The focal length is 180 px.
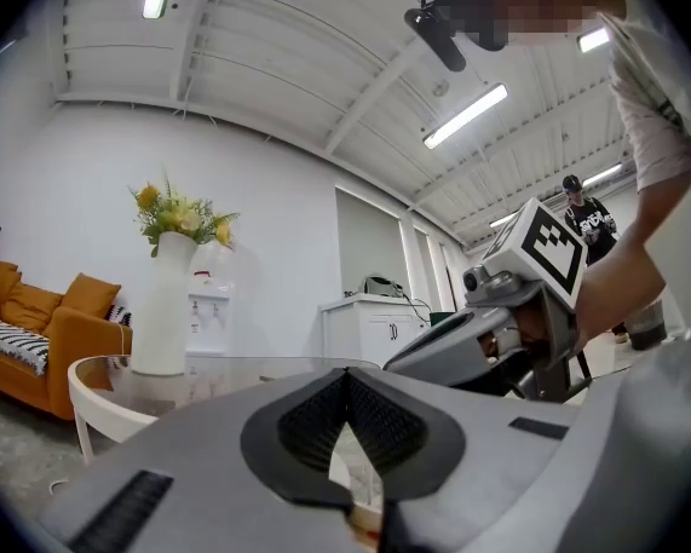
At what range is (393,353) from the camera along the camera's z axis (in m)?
1.335

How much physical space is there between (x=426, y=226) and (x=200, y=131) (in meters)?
4.270

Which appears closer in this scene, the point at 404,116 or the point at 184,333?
the point at 184,333

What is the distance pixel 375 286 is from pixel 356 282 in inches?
17.72

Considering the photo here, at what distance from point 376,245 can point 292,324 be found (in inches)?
66.76

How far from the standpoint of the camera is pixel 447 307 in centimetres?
344.4

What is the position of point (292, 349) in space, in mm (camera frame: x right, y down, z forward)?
(-420, 576, 1361)

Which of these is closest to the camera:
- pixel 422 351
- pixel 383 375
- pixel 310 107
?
pixel 383 375

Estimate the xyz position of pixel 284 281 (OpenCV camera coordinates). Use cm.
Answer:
(-51.5, 4.2, 151.0)

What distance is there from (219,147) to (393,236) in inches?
107.17

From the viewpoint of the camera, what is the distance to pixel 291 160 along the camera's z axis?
199.7 cm

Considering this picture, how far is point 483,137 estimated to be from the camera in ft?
6.430

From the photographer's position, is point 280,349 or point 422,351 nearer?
point 422,351

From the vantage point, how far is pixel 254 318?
126.7cm

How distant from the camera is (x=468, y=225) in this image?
12.827 feet

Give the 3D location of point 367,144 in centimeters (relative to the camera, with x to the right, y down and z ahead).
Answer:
(30.9, -186.1, 223.5)

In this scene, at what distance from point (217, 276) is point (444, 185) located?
3.439 meters

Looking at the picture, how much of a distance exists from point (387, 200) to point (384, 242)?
0.948 metres

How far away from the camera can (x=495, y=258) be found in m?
0.125

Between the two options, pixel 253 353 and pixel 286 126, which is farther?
pixel 286 126

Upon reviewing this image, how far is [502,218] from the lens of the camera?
3385mm

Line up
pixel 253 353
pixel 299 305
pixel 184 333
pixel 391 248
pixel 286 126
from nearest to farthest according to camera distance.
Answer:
pixel 184 333, pixel 253 353, pixel 299 305, pixel 286 126, pixel 391 248

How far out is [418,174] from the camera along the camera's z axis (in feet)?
9.097
